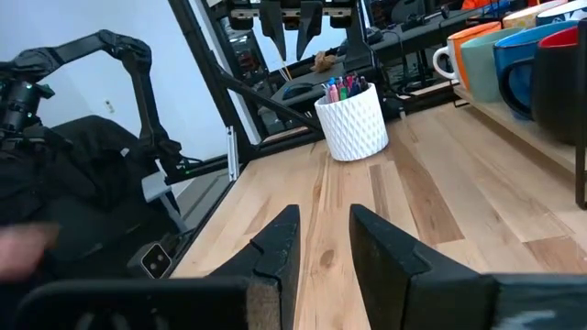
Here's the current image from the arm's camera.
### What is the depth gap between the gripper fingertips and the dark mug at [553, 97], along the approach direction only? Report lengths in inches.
8.3 in forward.

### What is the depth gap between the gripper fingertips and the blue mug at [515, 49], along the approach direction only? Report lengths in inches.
11.6 in forward.

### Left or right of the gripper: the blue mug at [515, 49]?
Should be right.

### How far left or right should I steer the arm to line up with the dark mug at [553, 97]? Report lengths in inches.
9.7 in right or so.

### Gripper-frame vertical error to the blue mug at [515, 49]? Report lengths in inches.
It's 2.5 in up.

